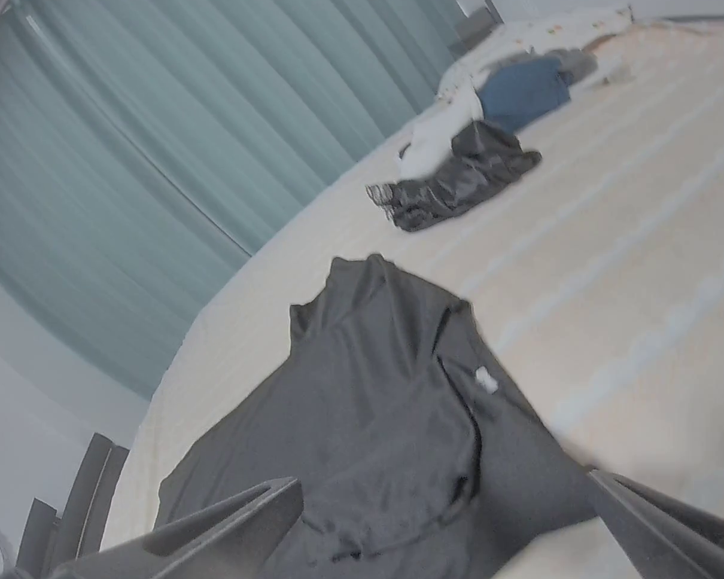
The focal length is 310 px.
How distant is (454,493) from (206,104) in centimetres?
184.8

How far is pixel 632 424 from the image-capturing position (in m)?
0.105

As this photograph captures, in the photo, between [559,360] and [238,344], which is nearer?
[559,360]

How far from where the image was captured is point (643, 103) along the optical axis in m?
0.271

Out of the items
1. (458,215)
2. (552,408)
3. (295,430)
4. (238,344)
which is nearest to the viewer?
(552,408)

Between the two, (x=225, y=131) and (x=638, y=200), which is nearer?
(x=638, y=200)

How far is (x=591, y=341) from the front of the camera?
0.151m

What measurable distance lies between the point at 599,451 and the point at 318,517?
0.668ft

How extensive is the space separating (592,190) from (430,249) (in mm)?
189

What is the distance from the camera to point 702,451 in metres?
0.072

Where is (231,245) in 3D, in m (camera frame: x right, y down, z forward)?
(-0.757, -0.258, 1.790)

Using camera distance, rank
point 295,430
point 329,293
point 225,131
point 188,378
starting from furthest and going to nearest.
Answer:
point 225,131, point 188,378, point 329,293, point 295,430

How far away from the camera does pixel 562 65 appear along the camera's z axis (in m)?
0.400

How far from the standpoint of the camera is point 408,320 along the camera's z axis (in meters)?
0.289

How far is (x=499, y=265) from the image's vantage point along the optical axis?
261 millimetres

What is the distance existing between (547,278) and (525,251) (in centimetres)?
4.6

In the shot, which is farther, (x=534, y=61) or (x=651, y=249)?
(x=534, y=61)

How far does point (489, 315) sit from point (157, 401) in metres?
1.200

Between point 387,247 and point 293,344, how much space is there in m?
0.192

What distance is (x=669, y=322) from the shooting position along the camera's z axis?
12.0cm

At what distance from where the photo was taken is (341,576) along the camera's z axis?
0.512ft

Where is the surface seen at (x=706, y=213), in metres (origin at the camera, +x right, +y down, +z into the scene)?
(0.240, -0.066, 0.135)

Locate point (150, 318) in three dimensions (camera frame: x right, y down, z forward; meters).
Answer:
(-1.442, 0.159, 1.964)
